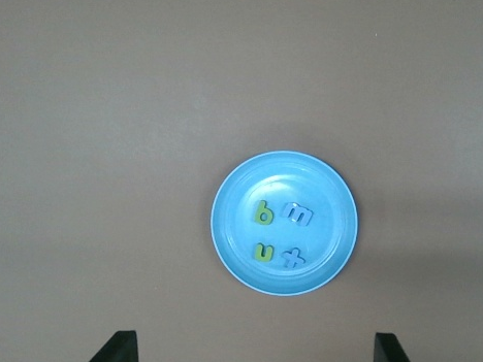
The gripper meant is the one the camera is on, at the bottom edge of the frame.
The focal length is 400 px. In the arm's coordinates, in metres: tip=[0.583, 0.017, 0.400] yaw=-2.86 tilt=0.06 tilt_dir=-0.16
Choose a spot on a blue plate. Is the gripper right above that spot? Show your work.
Blue plate: at (283, 212)
Going straight down, the gripper lands at: (289, 230)
Gap right in the image ≈ -0.008 m
Gap up in the image ≈ 0.025 m
Image right, in the arm's axes = (cos(yaw), sin(yaw)) = (cos(-2.86), sin(-2.86)) = (-0.961, -0.278)
Image up, in the arm's axes = (-sin(yaw), cos(yaw)) = (0.278, -0.961)
Move = gap right × image right + gap up × image up = -0.008 × (-0.961, -0.278) + 0.025 × (0.278, -0.961) = (0.015, -0.022) m
Goal = tip + move = (0.583, 0.017) + (0.015, -0.022) = (0.598, -0.005) m
Distance to move = √(0.015² + (-0.022)²) = 0.027 m
Lined up (within 0.02 m)? 0.027 ≥ 0.02, so no
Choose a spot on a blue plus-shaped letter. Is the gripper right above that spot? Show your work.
Blue plus-shaped letter: at (294, 261)
Going straight down, the gripper lands at: (289, 230)
Gap right in the image ≈ 0.007 m
Gap up in the image ≈ -0.045 m
Image right, in the arm's axes = (cos(yaw), sin(yaw)) = (cos(-2.86), sin(-2.86)) = (-0.961, -0.278)
Image up, in the arm's axes = (-sin(yaw), cos(yaw)) = (0.278, -0.961)
Move = gap right × image right + gap up × image up = 0.007 × (-0.961, -0.278) + (-0.045) × (0.278, -0.961) = (-0.019, 0.041) m
Goal = tip + move = (0.583, 0.017) + (-0.019, 0.041) = (0.564, 0.058) m
Distance to move = √((-0.019)² + 0.041²) = 0.045 m
Lined up (within 0.02 m)? 0.045 ≥ 0.02, so no
